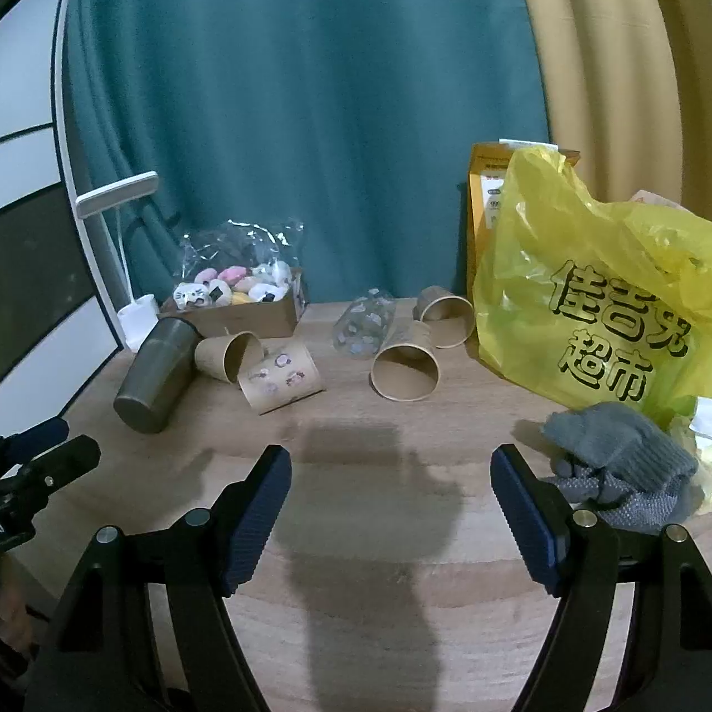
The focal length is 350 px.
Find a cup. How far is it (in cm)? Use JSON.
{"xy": [406, 368], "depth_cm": 40.6}
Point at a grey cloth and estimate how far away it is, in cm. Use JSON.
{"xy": [619, 464], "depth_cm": 21.6}
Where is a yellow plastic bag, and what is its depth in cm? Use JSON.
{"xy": [623, 300], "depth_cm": 28.5}
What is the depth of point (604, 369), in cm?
29.8
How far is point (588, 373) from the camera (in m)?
0.31
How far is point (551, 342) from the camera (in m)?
0.34
